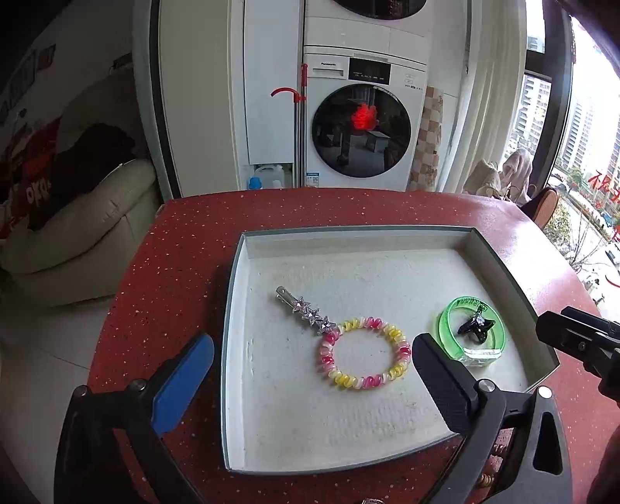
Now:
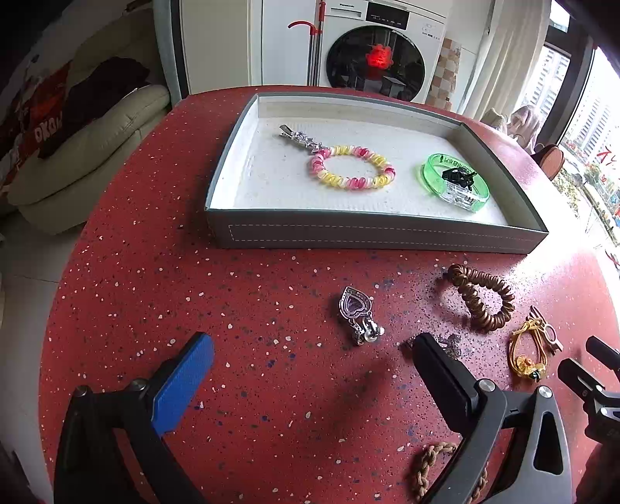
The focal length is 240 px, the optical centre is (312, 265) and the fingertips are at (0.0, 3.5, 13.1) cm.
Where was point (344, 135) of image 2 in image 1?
[349, 290]
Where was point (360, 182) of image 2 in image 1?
[376, 380]
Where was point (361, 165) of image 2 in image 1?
[374, 343]
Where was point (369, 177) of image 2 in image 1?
[385, 371]
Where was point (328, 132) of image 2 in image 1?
[331, 286]
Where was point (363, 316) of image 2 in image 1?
out of view
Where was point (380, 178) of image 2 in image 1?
[395, 369]
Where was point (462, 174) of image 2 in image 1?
[480, 325]
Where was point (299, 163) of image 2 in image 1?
[305, 352]
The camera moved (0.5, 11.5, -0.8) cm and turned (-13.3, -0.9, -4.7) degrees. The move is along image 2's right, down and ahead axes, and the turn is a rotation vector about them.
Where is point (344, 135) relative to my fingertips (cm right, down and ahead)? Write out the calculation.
Same point in image 1: (349, 290)
Lens distortion: too large to triangulate
Estimated depth ≈ 23.5 cm
Right of the camera ≈ 3.5 cm
Down from the camera ≈ -14.2 cm
Offset = (right, down, depth) - fingertips = (3.5, -14.2, 23.5) - (0.0, 3.5, 13.1) = (3.5, -17.7, 10.4) cm
Between the fingers? no
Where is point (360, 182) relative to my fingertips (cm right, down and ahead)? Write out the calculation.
Same point in image 1: (376, 380)
Lens distortion: too large to triangulate
Estimated depth ≈ 17.7 cm
Right of the camera ≈ 3.7 cm
Down from the camera ≈ -6.5 cm
Offset = (right, down, depth) - fingertips = (3.7, -6.5, 17.7) - (0.0, 3.5, 13.1) = (3.7, -10.0, 4.6) cm
Between the fingers? no
